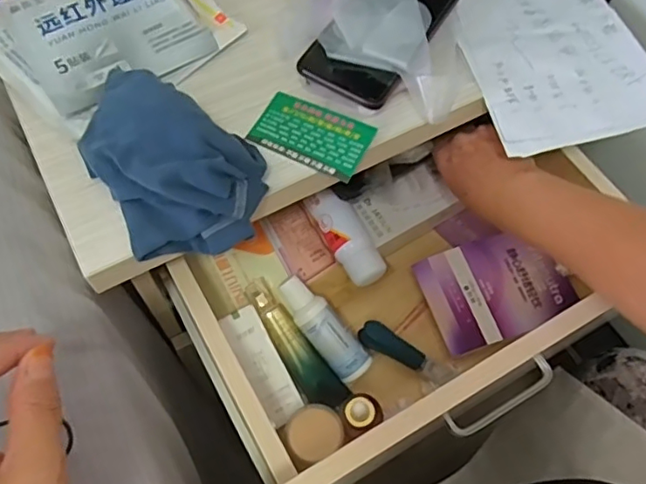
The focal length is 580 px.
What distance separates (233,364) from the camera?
43.2cm

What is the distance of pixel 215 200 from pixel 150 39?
0.183 meters

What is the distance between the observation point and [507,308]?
0.542m

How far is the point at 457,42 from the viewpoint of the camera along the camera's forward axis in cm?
49.2

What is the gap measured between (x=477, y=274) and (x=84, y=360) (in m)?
0.355

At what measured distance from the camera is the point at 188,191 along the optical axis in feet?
1.243

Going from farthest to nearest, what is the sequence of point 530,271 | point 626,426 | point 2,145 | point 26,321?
point 530,271 → point 626,426 → point 2,145 → point 26,321

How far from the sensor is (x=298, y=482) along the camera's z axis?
36.6 cm

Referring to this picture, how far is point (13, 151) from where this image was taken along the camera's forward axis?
447 millimetres

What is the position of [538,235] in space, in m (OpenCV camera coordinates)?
(0.163, -0.005, 0.435)

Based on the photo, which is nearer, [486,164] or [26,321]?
[26,321]

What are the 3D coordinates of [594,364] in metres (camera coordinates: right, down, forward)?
(0.263, 0.120, 0.559)

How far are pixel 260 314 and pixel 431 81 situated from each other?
0.242 metres

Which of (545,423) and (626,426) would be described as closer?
(626,426)

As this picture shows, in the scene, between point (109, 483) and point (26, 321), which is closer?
point (109, 483)

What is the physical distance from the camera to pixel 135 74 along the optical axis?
0.422 m

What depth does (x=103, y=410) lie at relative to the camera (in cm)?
36.8

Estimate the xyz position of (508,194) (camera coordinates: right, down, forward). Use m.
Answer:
(0.148, -0.038, 0.460)

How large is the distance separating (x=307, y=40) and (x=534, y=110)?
0.194 meters

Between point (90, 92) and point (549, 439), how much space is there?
51.4 centimetres

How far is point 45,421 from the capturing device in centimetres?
25.7

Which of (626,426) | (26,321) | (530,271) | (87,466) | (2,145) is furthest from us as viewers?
(530,271)

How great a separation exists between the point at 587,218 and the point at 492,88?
13.8 centimetres
